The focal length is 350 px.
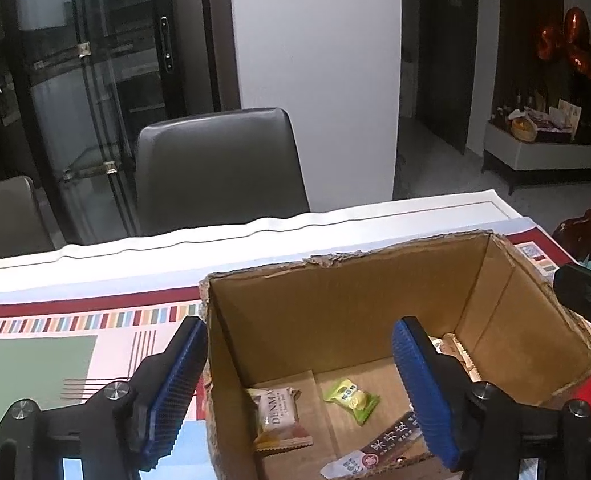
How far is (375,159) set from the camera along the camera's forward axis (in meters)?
1.34

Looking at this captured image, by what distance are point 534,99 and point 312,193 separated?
1.92 m

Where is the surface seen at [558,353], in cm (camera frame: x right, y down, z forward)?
(18.5, 8.1, 18.7)

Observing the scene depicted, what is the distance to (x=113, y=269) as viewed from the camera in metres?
0.48

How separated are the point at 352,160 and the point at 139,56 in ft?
3.00

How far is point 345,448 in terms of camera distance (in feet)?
0.84

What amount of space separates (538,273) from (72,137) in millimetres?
1545

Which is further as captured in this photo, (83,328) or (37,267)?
(37,267)

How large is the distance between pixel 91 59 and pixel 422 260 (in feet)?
4.44

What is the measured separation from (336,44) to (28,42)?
120.9cm

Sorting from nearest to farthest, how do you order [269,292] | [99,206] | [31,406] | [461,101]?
[31,406] < [269,292] < [99,206] < [461,101]

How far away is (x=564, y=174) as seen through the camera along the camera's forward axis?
2.05 m

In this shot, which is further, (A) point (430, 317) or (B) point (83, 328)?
(B) point (83, 328)

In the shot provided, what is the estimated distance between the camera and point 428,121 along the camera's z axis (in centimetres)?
306.3

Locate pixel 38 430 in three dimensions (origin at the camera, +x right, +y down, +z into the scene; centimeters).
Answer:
(-6.1, 4.6, 5.8)

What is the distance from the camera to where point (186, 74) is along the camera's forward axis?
1141 mm

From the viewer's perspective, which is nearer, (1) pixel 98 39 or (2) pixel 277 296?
(2) pixel 277 296

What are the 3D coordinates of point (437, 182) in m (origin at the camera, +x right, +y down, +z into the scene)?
(0.942, -0.382, 2.180)

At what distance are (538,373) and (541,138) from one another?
2.24m

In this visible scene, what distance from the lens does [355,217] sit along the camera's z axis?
1.844 ft

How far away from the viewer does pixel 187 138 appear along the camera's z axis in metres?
0.74

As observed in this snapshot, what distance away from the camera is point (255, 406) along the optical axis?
0.27m

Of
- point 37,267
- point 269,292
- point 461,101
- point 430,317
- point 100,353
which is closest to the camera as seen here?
point 269,292
